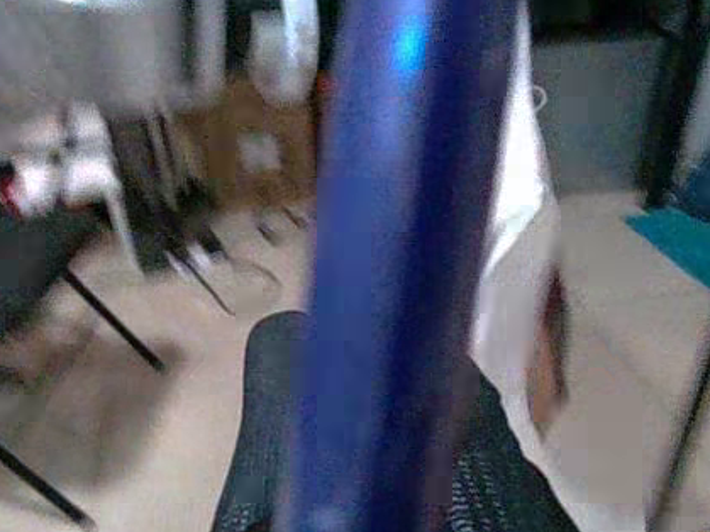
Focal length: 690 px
Of point <500, 410> and point <377, 397>, the more remote from the camera is point <500, 410>.
Depth-wise, of point <424, 300> and point <195, 33>, the nearer is point <424, 300>.
In the depth comparison of point <119, 5> and point <465, 302>, the closer one is point <465, 302>.
In camera coordinates, point <158, 39> has a depth of 0.23 m.
